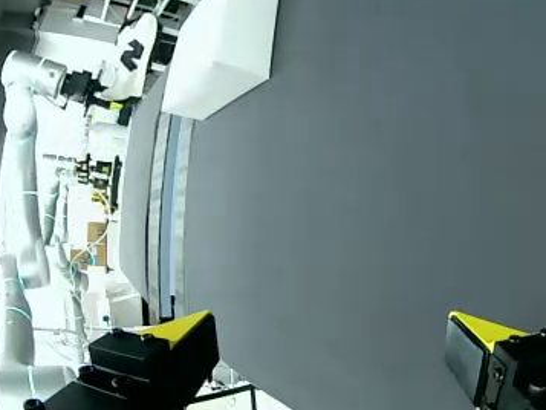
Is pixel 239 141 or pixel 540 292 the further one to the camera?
pixel 239 141

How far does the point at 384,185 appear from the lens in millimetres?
404

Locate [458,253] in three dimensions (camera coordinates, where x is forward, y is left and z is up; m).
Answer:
(0.310, -0.203, -0.055)

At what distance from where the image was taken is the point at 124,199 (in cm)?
237.6

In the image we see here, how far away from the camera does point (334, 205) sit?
0.48m

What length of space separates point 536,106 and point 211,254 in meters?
0.79

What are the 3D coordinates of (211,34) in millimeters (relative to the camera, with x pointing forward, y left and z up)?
(620, 146, 364)

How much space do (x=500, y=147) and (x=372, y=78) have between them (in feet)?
0.73

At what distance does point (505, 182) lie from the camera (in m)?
0.27

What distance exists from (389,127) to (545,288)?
0.28m

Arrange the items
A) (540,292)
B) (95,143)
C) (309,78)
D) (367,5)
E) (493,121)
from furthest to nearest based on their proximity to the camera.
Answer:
(95,143) > (309,78) > (367,5) > (493,121) > (540,292)

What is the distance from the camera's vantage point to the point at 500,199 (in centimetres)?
27.2

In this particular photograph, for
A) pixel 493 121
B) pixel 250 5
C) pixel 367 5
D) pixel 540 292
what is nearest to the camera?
pixel 540 292

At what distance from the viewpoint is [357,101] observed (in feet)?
1.49

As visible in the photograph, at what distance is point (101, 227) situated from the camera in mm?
4084

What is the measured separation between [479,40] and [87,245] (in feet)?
15.57

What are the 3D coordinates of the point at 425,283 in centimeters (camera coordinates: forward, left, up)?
(34.1, -17.8, -9.5)

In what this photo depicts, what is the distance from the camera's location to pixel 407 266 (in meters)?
0.36

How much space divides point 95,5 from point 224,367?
16.854 ft

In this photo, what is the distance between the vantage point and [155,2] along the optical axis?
157.03 inches

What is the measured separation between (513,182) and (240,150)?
59.2 cm

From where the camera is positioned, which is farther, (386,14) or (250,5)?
(250,5)

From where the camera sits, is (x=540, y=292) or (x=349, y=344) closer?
(x=540, y=292)
